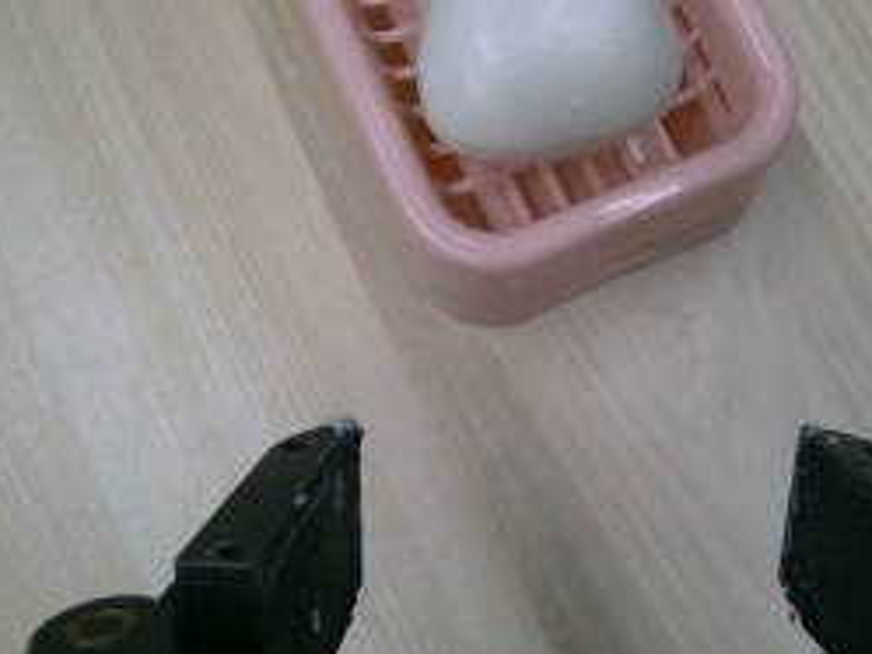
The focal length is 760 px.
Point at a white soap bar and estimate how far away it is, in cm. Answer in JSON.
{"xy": [548, 75], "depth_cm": 13.5}
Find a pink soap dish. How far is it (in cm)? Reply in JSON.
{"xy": [530, 232], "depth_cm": 14.3}
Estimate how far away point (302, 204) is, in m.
0.18
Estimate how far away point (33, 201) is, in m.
0.18
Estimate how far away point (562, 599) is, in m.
0.17
